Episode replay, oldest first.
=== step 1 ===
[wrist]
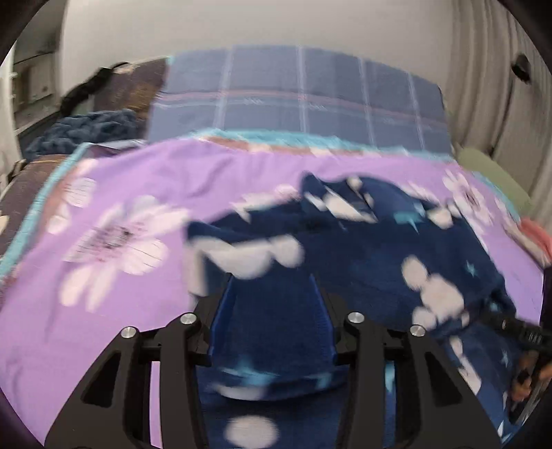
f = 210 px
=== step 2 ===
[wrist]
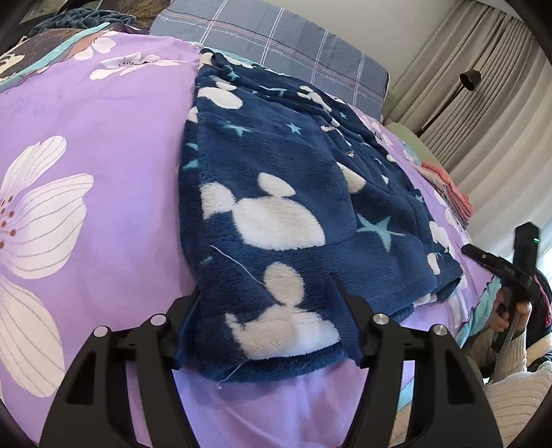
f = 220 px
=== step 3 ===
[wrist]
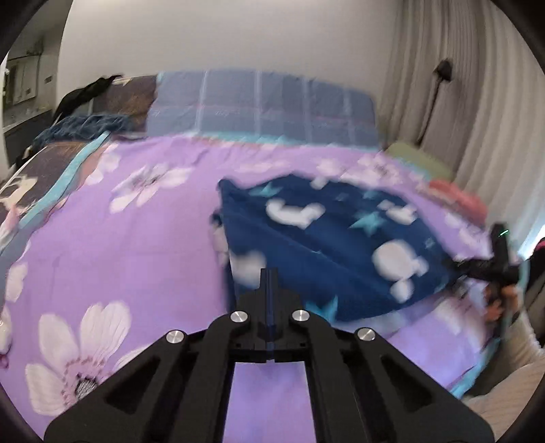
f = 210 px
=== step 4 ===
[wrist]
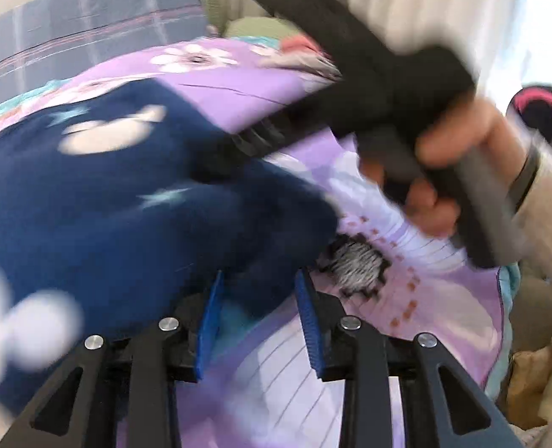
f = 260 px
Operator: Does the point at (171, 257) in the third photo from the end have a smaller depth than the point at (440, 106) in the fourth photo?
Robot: nope
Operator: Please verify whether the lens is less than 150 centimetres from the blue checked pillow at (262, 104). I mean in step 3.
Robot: yep
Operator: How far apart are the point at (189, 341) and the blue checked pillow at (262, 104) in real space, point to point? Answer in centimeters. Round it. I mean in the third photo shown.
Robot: ~121 centimetres
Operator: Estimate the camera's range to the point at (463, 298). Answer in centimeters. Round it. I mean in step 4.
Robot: ~16 centimetres
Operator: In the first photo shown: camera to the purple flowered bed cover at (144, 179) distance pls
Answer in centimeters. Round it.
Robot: ~40 centimetres
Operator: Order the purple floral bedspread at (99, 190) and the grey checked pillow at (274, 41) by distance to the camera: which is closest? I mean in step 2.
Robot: the purple floral bedspread
